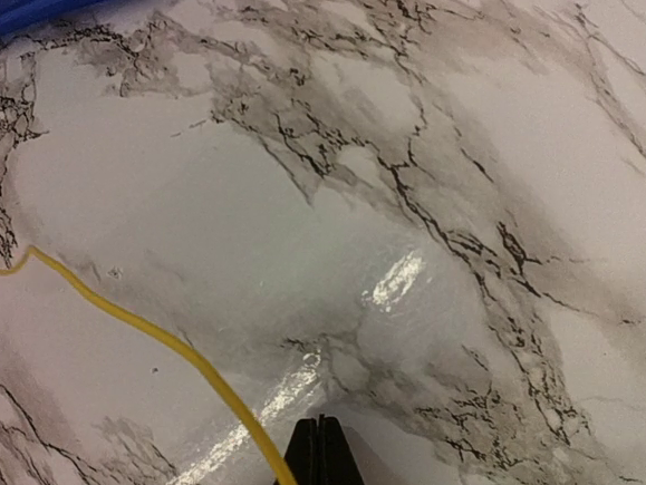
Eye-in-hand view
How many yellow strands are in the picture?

There is one yellow strand.

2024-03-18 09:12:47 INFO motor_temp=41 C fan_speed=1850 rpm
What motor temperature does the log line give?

41 C

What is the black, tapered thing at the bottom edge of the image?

It looks like the tip of the gripper holding the camera.

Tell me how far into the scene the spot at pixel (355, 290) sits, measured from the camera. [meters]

0.105

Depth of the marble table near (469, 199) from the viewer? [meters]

0.108

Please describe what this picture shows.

A yellow cable lies across a glossy white surface with grey and black marble veining, with a dark gripper tip at the bottom and something blue in the top left corner.

